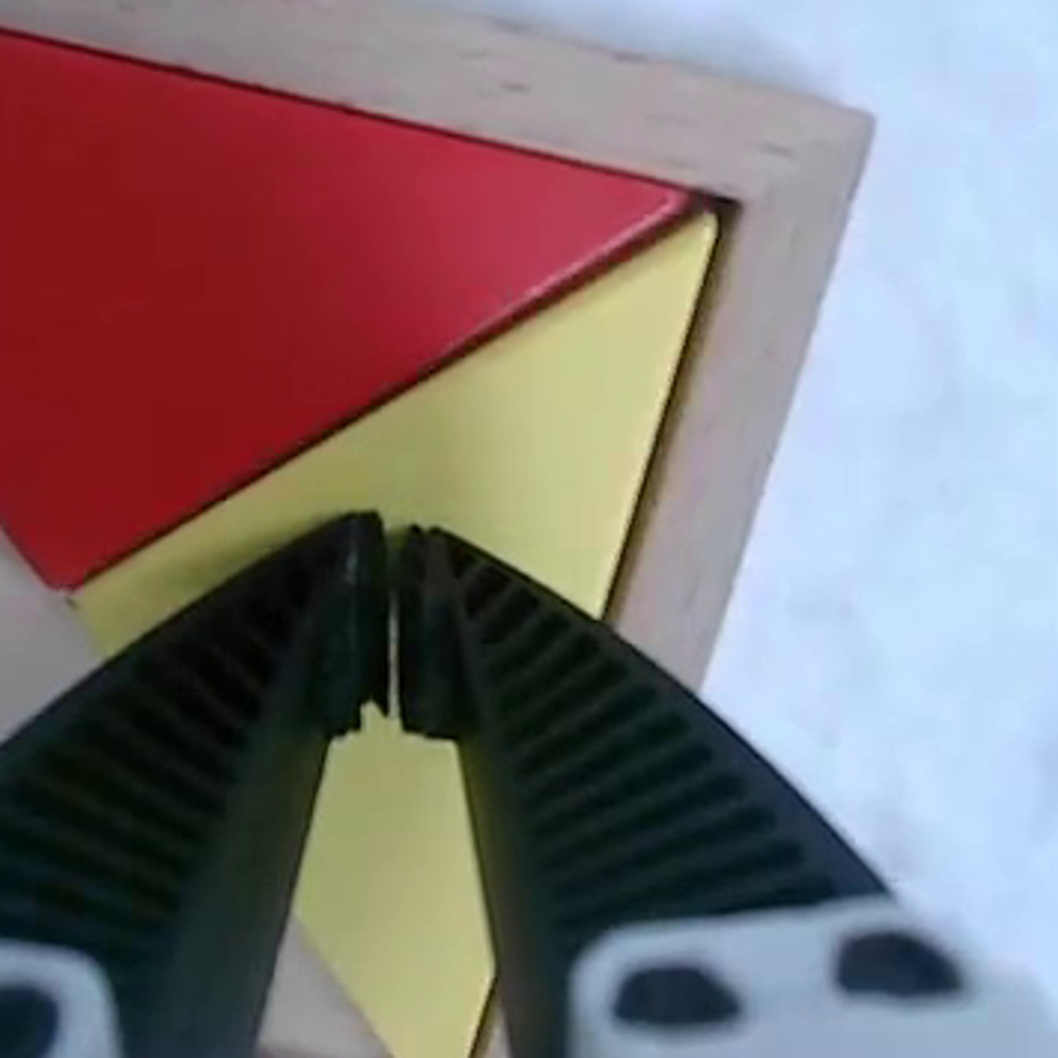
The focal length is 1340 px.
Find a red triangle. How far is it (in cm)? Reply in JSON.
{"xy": [129, 281], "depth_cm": 11.4}
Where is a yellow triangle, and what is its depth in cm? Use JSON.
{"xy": [520, 448], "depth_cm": 11.8}
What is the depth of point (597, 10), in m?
0.116
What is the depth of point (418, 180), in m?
0.112
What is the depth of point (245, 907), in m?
0.094
